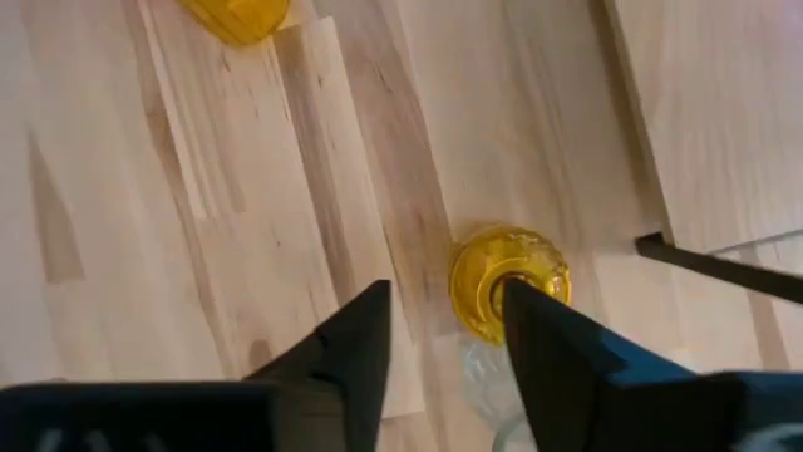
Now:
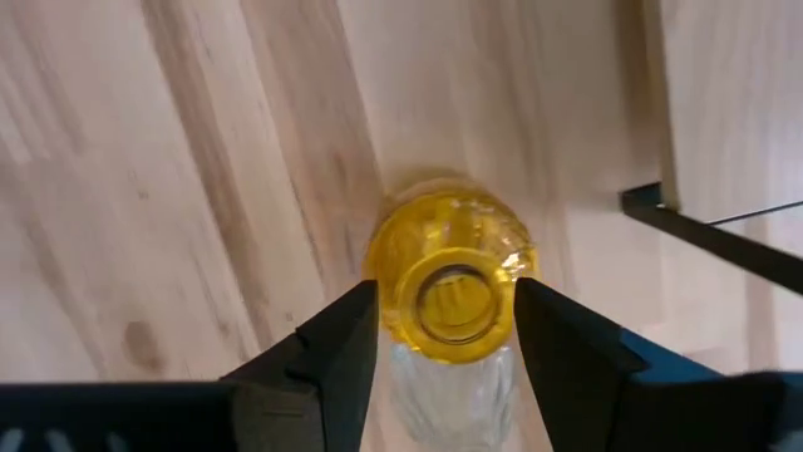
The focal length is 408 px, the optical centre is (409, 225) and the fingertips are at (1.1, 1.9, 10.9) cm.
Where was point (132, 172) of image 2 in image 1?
[273, 226]
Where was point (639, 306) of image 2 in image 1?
[660, 329]
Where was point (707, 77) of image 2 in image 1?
[681, 150]
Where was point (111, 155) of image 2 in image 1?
[259, 213]
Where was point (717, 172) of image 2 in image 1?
[699, 215]
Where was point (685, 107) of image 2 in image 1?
[669, 171]
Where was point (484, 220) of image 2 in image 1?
[531, 246]
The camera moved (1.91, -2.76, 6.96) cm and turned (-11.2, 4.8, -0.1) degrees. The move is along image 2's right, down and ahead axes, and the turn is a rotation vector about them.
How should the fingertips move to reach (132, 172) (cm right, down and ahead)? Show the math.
Same point in image 1: (273, 226)
Lens distortion: small
Without the rotation = (273, 226) rotated by (11.2, -4.8, 0.1) degrees = (231, 144)
Disparity in x = 231 − 132 = 99 px
Pixels from centre = 231 − 409 = -178 px
Depth = (focal length × move right − pixels from centre × move ahead) ÷ disparity = (408 × 1.91 − (-178) × 6.96) ÷ 99 = (779.28 − (-1238.88)) ÷ 99 = 2018.16 ÷ 99 = 20.4 cm
Right of the camera ≈ -14.1 cm
Down from the camera ≈ -2.7 cm
From the fingertips = (right, down, depth) − fingertips = (-14.1, -2.7, 20.4) − (1.1, 1.9, 10.9) = (-15.2, -4.6, 9.5) cm
Between the fingers? no
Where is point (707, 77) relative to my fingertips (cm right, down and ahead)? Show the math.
Same point in image 1: (681, 150)
Lens distortion: small
Without the rotation = (681, 150) rotated by (11.2, -4.8, 0.1) degrees = (648, 70)
Disparity in x = 648 − 707 = -59 px
Pixels from centre = 648 − 409 = 239 px
Depth = (focal length × move right − pixels from centre × move ahead) ÷ disparity = (408 × 1.91 − 239 × 6.96) ÷ (-59) = (779.28 − 1663.44) ÷ (-59) = -884.16 ÷ (-59) = 15.0 cm
Right of the camera ≈ 11.1 cm
Down from the camera ≈ -5.5 cm
From the fingertips = (right, down, depth) − fingertips = (11.1, -5.5, 15.0) − (1.1, 1.9, 10.9) = (10.0, -7.4, 4.1) cm
Between the fingers? no
